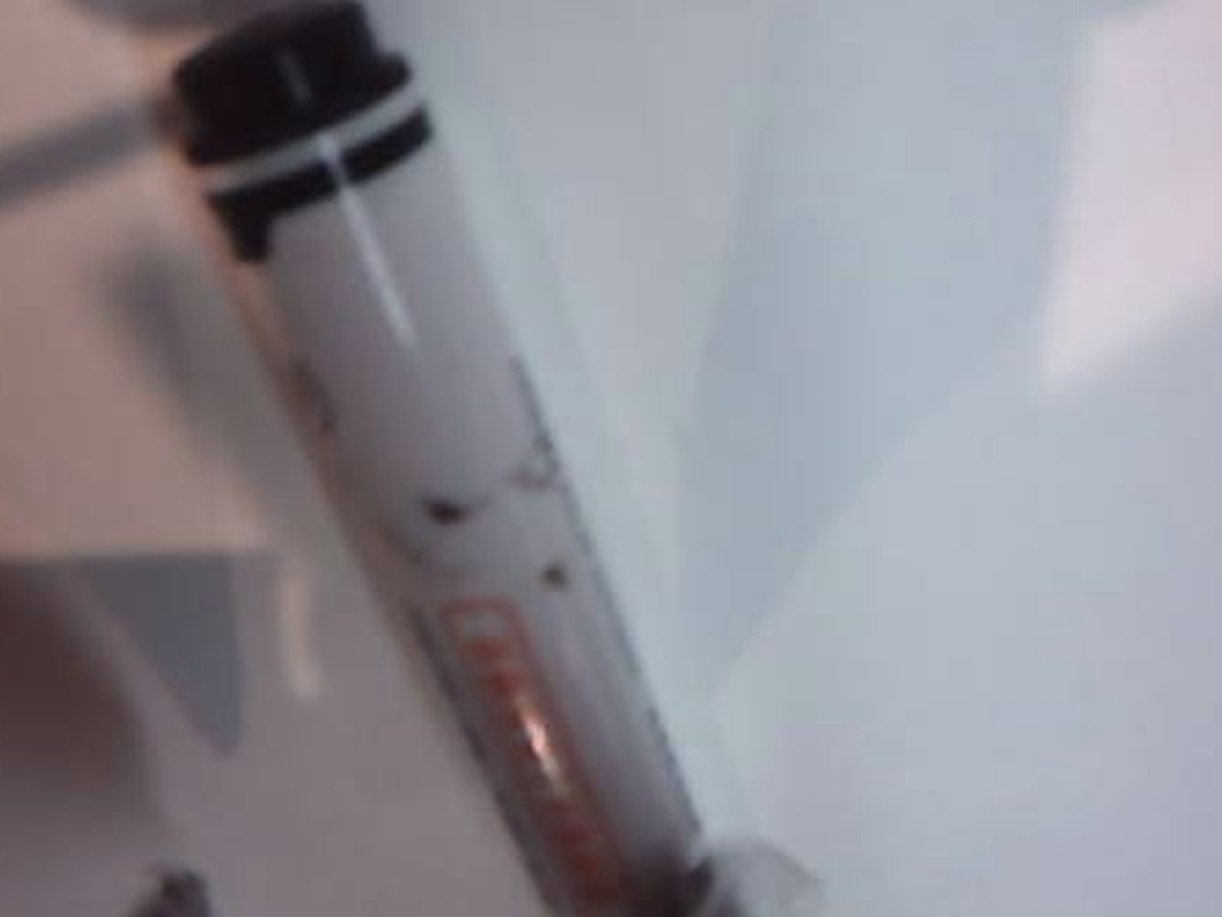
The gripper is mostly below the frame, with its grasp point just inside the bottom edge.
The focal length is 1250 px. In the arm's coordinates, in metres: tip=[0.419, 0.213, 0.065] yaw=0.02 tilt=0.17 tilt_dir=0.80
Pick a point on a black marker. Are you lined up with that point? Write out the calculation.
Black marker: at (414, 475)
Where the gripper would land: (448, 706)
Gap right in the image ≈ -0.002 m
Gap up in the image ≈ 0.029 m
Image right, in the arm's axes = (cos(yaw), sin(yaw)) = (cos(0.02), sin(0.02)) = (1.000, 0.020)
Image up, in the arm's axes = (-sin(yaw), cos(yaw)) = (-0.020, 1.000)
Move = gap right × image right + gap up × image up = -0.002 × (1.000, 0.020) + 0.029 × (-0.020, 1.000) = (-0.003, 0.029) m
New position = tip + move = (0.419, 0.213) + (-0.003, 0.029) = (0.416, 0.242) m
Length of the move = √((-0.003)² + 0.029²) = 0.029 m
Lined up (within 0.02 m)? 0.029 ≥ 0.02, so no
